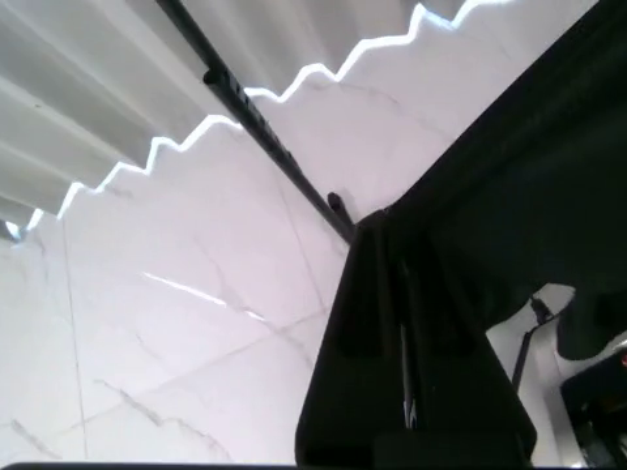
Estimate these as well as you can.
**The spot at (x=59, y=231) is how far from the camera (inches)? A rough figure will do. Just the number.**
56

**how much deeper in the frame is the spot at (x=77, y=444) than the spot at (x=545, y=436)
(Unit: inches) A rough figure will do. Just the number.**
19

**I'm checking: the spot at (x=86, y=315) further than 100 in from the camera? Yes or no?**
No

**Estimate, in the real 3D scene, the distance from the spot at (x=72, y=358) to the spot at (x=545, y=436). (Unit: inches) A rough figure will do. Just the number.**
49

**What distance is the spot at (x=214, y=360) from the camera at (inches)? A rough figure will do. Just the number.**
46

